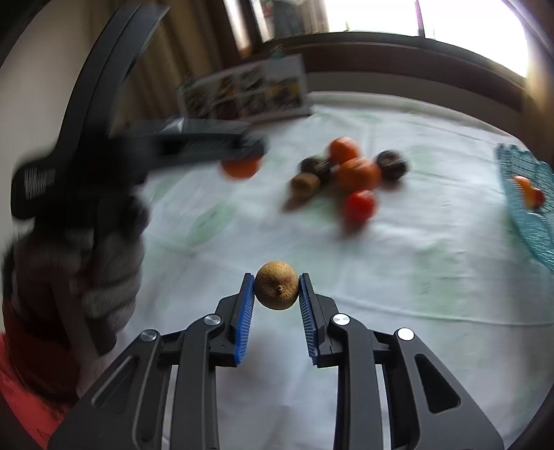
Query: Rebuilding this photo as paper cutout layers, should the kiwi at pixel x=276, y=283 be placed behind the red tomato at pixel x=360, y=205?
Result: No
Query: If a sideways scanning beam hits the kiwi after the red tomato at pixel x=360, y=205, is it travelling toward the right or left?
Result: Left
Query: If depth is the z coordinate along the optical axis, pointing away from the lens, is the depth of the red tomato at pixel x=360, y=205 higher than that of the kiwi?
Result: Yes
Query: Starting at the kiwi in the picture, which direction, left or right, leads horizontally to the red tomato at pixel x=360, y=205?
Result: Right
